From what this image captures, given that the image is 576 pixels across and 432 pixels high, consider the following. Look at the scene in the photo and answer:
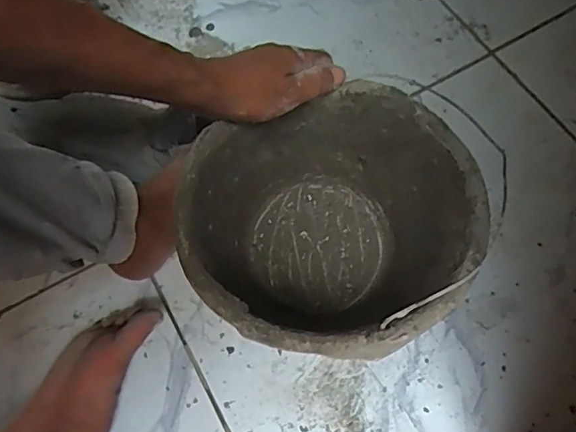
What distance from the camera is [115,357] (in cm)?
47.0

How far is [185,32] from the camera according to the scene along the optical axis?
695 millimetres

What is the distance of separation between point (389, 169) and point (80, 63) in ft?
0.98

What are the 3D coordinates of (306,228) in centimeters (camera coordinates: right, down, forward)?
(2.0, 1.3, 55.6)

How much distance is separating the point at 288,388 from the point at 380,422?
0.09m

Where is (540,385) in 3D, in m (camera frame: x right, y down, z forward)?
(0.244, 0.164, 0.493)

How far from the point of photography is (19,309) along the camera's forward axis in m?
0.55

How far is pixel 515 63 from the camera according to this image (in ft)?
2.14

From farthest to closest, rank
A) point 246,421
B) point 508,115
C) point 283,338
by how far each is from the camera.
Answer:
point 508,115, point 246,421, point 283,338

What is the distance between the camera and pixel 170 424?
0.49 metres

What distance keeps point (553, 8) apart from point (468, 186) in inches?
16.41

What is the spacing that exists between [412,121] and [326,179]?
0.480 ft

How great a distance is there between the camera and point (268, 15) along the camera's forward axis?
70.5 cm

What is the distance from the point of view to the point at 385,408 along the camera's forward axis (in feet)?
1.61

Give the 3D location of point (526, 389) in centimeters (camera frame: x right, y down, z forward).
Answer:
(23.0, 16.8, 49.2)

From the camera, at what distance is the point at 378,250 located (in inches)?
21.52

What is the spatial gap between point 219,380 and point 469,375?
0.25 m

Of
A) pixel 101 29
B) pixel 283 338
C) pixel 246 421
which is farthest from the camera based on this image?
pixel 246 421

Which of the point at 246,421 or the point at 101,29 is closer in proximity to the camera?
the point at 101,29

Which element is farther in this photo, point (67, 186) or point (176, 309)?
point (176, 309)

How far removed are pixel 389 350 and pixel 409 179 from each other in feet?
0.61

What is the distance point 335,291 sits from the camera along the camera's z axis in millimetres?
537

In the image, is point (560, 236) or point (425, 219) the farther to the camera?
point (560, 236)
